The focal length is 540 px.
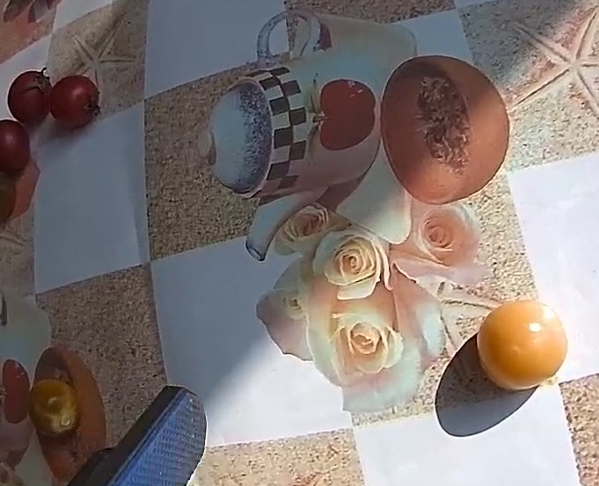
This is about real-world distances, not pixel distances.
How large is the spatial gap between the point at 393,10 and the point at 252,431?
0.155 meters

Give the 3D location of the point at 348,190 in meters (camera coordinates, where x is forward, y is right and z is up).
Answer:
(0.174, 0.016, 0.017)

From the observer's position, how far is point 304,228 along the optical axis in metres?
0.176

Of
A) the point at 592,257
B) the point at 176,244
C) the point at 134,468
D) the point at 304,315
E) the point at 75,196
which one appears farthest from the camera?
the point at 75,196

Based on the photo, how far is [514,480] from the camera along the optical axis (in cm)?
13.8

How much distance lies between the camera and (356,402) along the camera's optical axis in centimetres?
15.9

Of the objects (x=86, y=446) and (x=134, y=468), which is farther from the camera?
(x=86, y=446)

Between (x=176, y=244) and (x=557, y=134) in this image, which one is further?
(x=176, y=244)

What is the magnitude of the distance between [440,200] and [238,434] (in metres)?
0.100

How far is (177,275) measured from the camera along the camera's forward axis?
7.41 inches

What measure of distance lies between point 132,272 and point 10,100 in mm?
104

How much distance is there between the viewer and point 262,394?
16.9cm

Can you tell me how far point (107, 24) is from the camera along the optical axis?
232 mm

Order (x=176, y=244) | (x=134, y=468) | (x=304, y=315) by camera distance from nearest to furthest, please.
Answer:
(x=134, y=468)
(x=304, y=315)
(x=176, y=244)

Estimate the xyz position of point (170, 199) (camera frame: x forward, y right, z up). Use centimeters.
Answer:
(19.6, -4.8, 1.6)

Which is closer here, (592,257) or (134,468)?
(134,468)

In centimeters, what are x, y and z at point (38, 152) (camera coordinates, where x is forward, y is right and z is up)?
(22.8, -12.3, 4.0)

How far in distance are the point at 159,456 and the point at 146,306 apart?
95mm

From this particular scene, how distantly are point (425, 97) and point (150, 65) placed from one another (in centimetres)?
11.7

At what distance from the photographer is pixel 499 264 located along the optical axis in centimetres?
15.3

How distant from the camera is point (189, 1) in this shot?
0.217 metres

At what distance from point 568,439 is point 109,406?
0.518 ft

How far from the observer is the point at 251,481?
165 mm
